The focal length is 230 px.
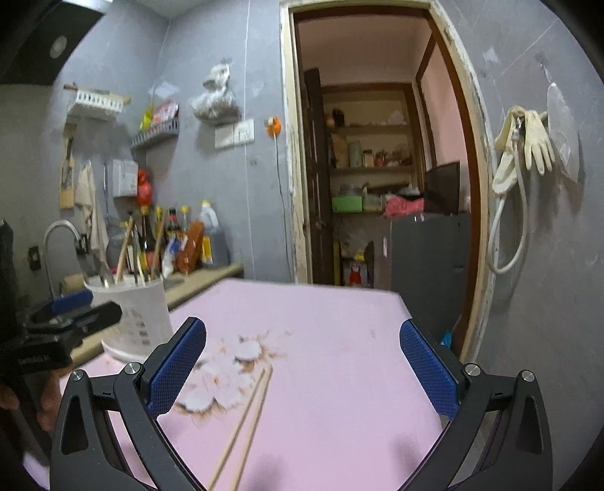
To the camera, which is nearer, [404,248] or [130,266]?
[130,266]

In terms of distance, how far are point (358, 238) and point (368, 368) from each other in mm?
1856

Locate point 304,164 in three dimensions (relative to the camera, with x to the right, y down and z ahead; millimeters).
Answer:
(16, -317, 795)

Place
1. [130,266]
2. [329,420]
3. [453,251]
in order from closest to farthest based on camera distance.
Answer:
[329,420] → [130,266] → [453,251]

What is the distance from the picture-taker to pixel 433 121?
1353mm

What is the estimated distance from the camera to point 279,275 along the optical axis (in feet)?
2.819

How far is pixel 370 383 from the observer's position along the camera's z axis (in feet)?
0.760

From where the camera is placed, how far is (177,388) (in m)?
0.069

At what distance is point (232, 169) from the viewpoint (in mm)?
818

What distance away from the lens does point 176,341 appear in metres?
0.080

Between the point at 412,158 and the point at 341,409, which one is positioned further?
the point at 412,158

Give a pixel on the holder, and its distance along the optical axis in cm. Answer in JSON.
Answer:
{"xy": [136, 317], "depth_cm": 24.3}

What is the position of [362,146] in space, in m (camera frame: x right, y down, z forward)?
(0.574, -0.960, 1.901)

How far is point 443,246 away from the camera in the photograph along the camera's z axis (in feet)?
3.342

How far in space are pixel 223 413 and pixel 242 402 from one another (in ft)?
0.090

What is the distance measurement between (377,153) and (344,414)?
6.805ft

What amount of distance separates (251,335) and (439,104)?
1760 millimetres

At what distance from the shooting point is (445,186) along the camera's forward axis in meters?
1.100

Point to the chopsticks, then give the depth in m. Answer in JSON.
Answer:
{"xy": [255, 420], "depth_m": 0.190}
